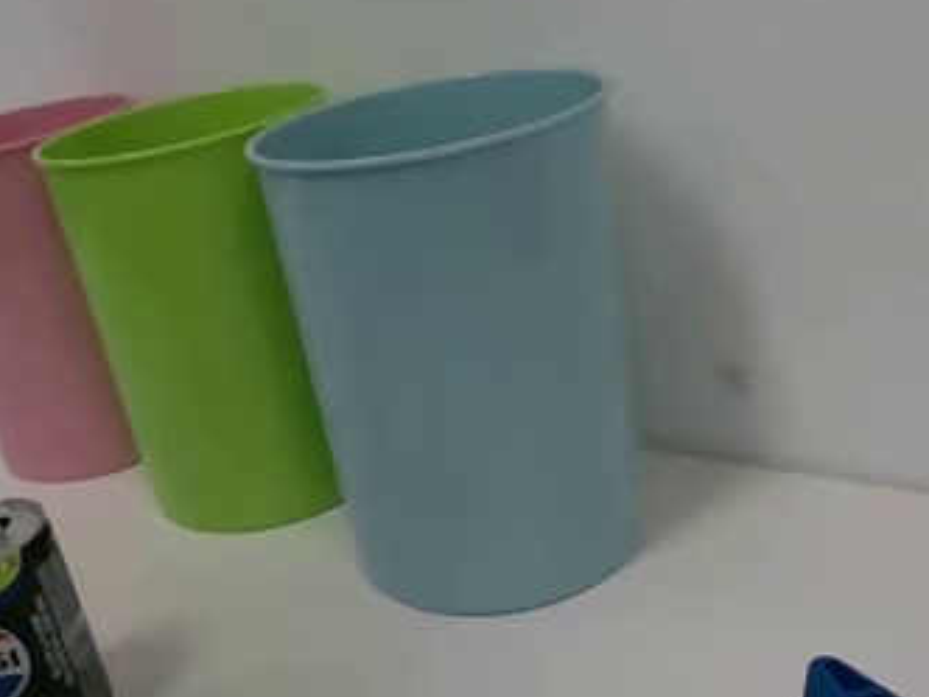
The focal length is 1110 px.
(1) How broad is the light blue bin in cm? Reply in plain English.
Solution: 14.2cm or so.
(2) Estimate the actual length of the light blue bin. Answer in cm. Reply in plain English.
Solution: Around 26.6cm long.
(3) Depth to the can, please. Answer in cm. Reply in plain English.
Solution: 45.5cm or so.
